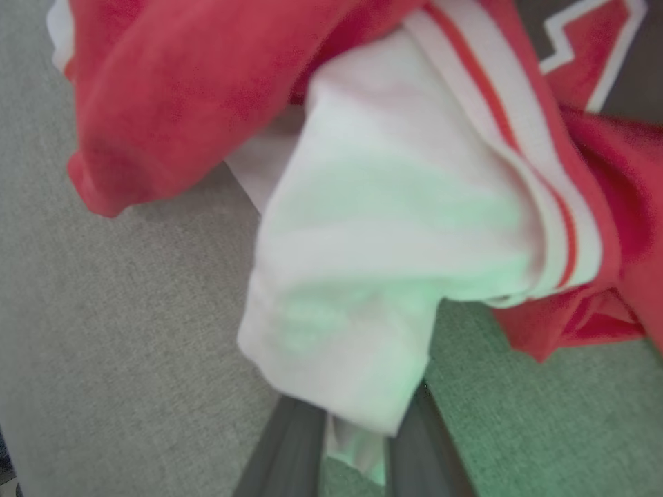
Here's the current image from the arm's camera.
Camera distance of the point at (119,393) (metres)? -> It's about 0.118 m away.
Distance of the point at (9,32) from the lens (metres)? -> 0.149 m or so.
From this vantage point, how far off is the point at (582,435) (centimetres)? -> It's 8.9 cm away.
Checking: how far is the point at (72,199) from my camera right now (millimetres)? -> I'd say 131 mm.
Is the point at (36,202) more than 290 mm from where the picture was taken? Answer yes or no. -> No.
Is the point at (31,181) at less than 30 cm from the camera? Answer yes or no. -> Yes.
